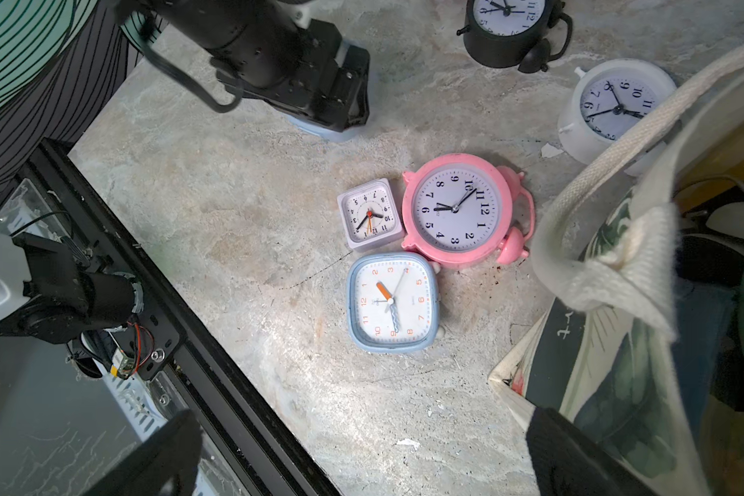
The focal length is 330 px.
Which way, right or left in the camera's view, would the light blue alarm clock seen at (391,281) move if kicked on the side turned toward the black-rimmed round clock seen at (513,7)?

left

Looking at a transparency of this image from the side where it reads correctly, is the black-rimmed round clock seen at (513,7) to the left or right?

right

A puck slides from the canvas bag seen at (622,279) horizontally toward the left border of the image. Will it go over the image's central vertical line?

yes

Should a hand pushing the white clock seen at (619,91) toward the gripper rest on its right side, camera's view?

yes

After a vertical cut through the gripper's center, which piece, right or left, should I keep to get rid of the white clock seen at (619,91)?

left

